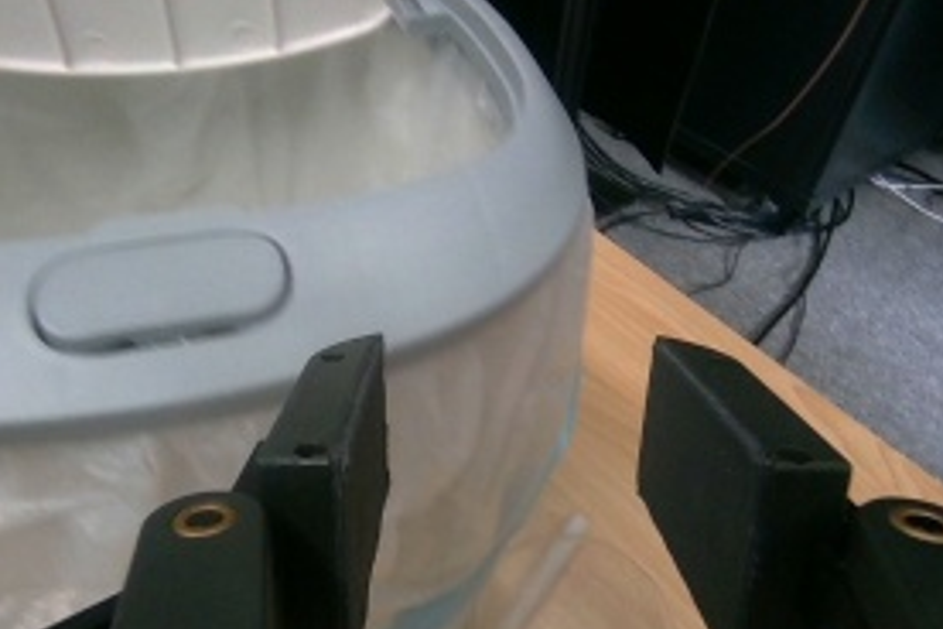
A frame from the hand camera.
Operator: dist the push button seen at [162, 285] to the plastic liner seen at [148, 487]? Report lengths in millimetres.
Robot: 34mm.
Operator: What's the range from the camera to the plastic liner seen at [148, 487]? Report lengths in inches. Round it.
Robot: 5in.
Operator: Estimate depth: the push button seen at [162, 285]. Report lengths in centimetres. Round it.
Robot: 12cm.
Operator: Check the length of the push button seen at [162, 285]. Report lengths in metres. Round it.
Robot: 0.04m.
